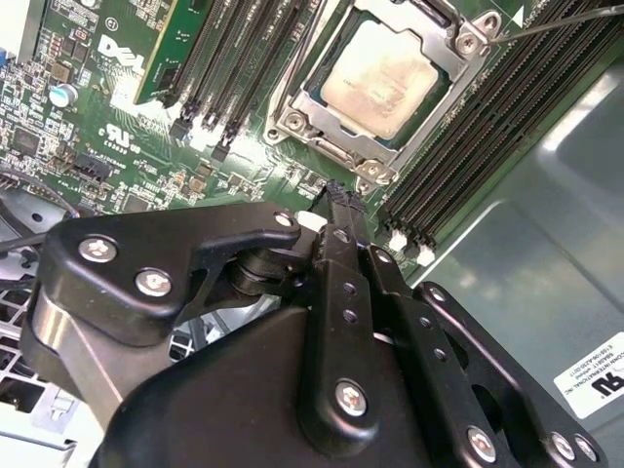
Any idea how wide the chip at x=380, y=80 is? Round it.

4 cm

